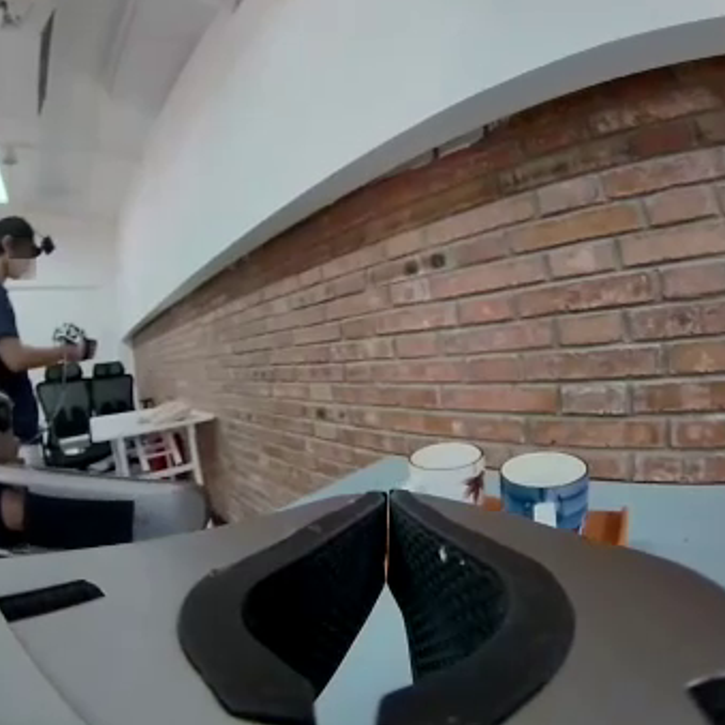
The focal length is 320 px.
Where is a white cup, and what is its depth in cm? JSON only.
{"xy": [450, 471], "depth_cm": 27.8}
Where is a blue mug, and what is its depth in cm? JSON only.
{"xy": [546, 490], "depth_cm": 21.9}
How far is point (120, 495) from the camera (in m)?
0.10
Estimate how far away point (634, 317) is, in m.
0.43
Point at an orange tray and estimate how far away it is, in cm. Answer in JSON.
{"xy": [608, 529], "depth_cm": 25.4}
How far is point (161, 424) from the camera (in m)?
1.37
